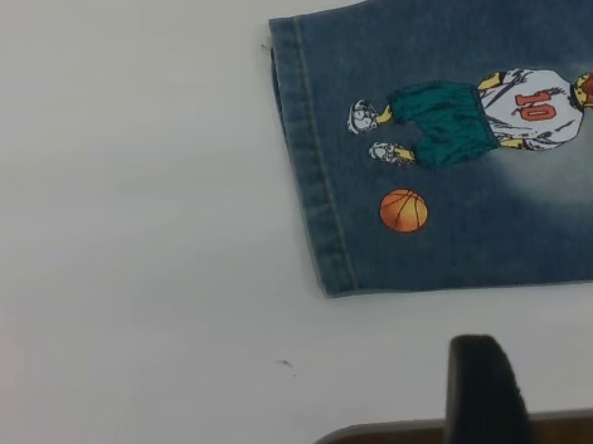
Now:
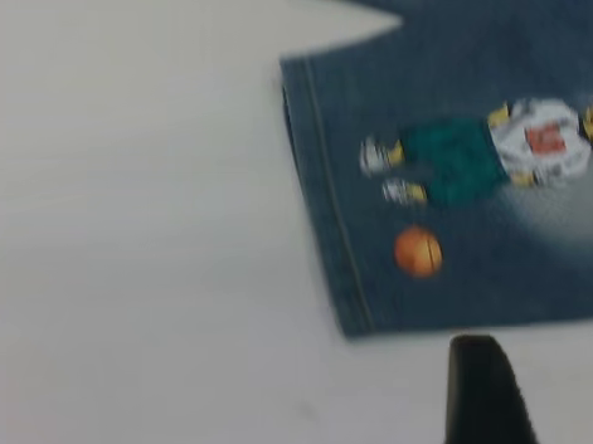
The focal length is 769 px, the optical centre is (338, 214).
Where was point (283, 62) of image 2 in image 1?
[273, 22]
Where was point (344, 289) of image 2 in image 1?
[327, 247]
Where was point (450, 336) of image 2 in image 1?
[434, 295]
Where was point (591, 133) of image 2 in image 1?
[582, 101]
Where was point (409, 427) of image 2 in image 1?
[390, 383]
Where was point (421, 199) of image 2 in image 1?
[408, 160]
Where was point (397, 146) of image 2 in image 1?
[385, 108]
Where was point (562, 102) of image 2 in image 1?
[553, 71]
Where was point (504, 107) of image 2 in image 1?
[495, 74]
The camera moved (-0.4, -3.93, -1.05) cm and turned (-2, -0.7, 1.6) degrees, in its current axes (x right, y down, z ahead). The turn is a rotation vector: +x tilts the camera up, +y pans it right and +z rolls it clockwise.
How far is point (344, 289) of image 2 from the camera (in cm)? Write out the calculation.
Match in image 1: (327, 247)
Lens distortion: small
Corrected for the turn = (327, 247) rotated by (2, 0.7, -1.6) degrees = (337, 220)
Parallax in y = 220 - 289 = -69 px
Pixels from centre = 220 - 214 = 6 px
Depth = (focal length · move down - pixels from centre · move ahead) / parallax = (769 · (-3.93) - 6 · (-1.05)) / (-69) = (-3022.17 - (-6.3)) / (-69) = -3015.87 / (-69) = 43.7 cm
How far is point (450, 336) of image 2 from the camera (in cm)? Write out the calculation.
Match in image 1: (434, 295)
Lens distortion: small
Corrected for the turn = (434, 295) rotated by (2, 0.7, -1.6) degrees = (445, 265)
Parallax in y = 265 - 336 = -71 px
Pixels from centre = 265 - 214 = 51 px
Depth = (focal length · move down - pixels from centre · move ahead) / parallax = (769 · (-3.93) - 51 · (-1.05)) / (-71) = (-3022.17 - (-53.55)) / (-71) = -2968.62 / (-71) = 41.8 cm
